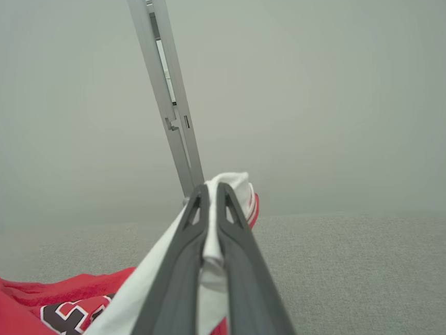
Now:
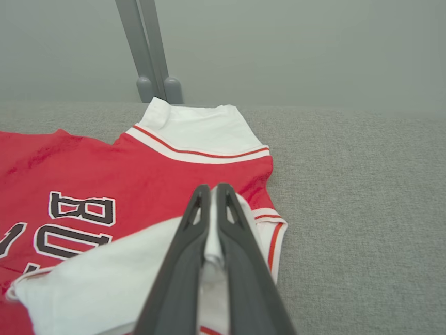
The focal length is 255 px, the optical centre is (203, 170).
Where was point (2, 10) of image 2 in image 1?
[91, 160]
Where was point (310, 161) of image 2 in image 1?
[321, 253]
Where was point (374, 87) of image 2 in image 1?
[373, 188]
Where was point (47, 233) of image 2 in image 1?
hidden
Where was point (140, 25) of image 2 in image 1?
[186, 163]
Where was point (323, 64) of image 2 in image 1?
[326, 176]
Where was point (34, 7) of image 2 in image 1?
[113, 158]
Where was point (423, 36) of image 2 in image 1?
[398, 149]
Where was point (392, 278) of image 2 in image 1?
[389, 330]
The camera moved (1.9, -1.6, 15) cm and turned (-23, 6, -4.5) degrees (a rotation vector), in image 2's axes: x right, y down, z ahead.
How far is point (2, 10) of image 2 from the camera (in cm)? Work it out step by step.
In image 1: (91, 160)
Lens distortion: too large to triangulate
Estimated depth ≈ 52.9 cm
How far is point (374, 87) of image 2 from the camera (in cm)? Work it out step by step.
In image 1: (373, 188)
Lens distortion: small
Without the rotation = (373, 188) rotated by (23, -6, 4.5) degrees = (345, 97)
Shift in x = 345 - 374 = -29 px
Pixels from centre = 345 - 203 = 142 px
Depth = (focal length · move right - pixels from centre · move ahead) / shift = (255 · 1.9 - 142 · 15) / (-29) = (484.5 - 2130) / (-29) = -1645.5 / (-29) = 56.7 cm
